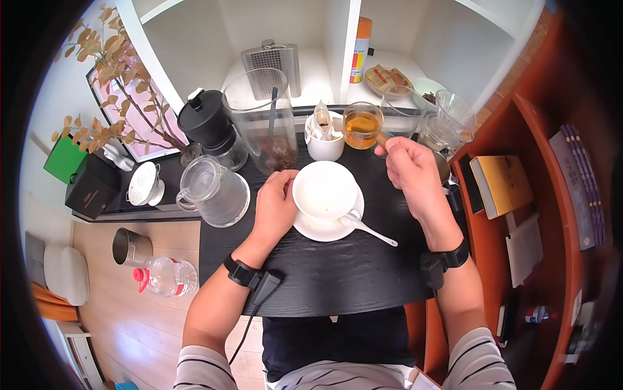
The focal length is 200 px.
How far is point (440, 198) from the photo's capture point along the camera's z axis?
0.23 meters

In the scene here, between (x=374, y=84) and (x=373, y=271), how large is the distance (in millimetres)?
427

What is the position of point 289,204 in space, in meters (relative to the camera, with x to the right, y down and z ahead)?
(-0.057, 0.004, 0.327)

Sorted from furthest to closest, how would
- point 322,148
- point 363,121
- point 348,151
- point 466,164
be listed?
point 466,164 > point 348,151 > point 322,148 > point 363,121

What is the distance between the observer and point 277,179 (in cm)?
33.4

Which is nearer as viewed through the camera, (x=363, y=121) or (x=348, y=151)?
(x=363, y=121)

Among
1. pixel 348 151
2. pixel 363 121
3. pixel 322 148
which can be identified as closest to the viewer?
pixel 363 121

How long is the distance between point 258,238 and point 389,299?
10.41 inches

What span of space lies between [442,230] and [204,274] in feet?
1.43

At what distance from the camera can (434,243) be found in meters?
0.26

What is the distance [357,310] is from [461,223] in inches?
19.05

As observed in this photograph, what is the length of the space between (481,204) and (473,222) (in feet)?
0.19

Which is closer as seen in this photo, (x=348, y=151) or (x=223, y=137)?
(x=223, y=137)

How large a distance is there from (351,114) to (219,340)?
0.44 metres

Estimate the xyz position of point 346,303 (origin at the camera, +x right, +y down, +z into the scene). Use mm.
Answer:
(41, 185, 329)

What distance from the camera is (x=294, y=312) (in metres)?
0.32

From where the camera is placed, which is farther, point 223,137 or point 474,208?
point 474,208

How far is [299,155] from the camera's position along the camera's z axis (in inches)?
16.80

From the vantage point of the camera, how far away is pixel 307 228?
1.199ft

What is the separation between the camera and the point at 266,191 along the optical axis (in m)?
0.33

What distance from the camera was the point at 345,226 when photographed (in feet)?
1.20

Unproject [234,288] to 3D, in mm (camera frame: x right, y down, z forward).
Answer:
(-144, 139, 276)

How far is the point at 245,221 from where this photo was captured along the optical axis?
0.37 m
